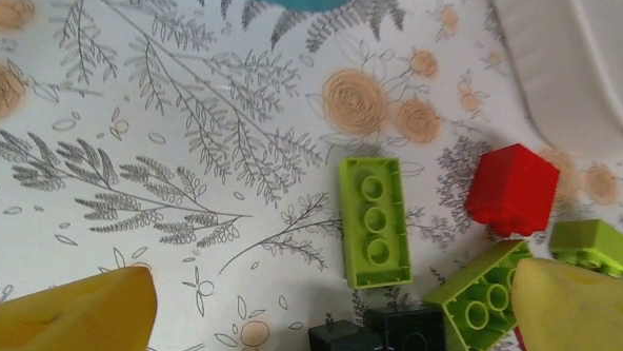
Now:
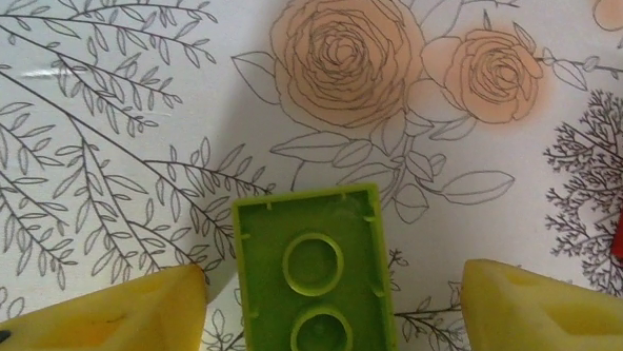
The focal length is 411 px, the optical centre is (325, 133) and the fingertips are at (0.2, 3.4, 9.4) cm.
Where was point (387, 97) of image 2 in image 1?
[371, 123]
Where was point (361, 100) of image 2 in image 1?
[360, 122]
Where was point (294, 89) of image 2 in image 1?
[331, 113]
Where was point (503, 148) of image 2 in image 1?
[419, 153]
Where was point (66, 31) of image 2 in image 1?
[236, 71]
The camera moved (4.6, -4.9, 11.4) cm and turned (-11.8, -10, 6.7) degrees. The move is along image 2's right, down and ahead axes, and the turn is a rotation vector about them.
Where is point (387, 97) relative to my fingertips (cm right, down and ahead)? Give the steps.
In image 1: (371, 123)
Lens distortion: small
Corrected for the turn = (371, 123) rotated by (11.8, 10, -6.7) degrees = (442, 25)
Parallax in y = 25 - 97 = -72 px
Pixels from centre = 25 - 133 = -108 px
Depth = (focal length · move down - pixels from centre · move ahead) / parallax = (411 · (-4.9) - (-108) · 11.4) / (-72) = (-2013.9 - (-1231.2)) / (-72) = -782.7 / (-72) = 10.9 cm
Right of the camera = (x - centre x) · depth / focal length = (387 - 325) · 10.9 / 411 = 1.6 cm
Down from the camera = (y - centre y) · depth / focal length = (97 - 133) · 10.9 / 411 = -1.0 cm
From the fingertips = (right, down, depth) - fingertips = (1.6, -1.0, 10.9) - (0.2, 3.4, 9.4) = (1.4, -4.4, 1.5) cm
Between the fingers? no
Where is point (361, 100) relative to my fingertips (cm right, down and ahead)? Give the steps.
In image 1: (360, 122)
Lens distortion: small
Corrected for the turn = (360, 122) rotated by (11.8, 10, -6.7) degrees = (430, 25)
Parallax in y = 25 - 100 = -75 px
Pixels from centre = 25 - 133 = -108 px
Depth = (focal length · move down - pixels from centre · move ahead) / parallax = (411 · (-4.9) - (-108) · 11.4) / (-75) = (-2013.9 - (-1231.2)) / (-75) = -782.7 / (-75) = 10.4 cm
Right of the camera = (x - centre x) · depth / focal length = (361 - 325) · 10.4 / 411 = 0.9 cm
Down from the camera = (y - centre y) · depth / focal length = (100 - 133) · 10.4 / 411 = -0.8 cm
From the fingertips = (right, down, depth) - fingertips = (0.9, -0.8, 10.4) - (0.2, 3.4, 9.4) = (0.7, -4.2, 1.0) cm
Between the fingers? no
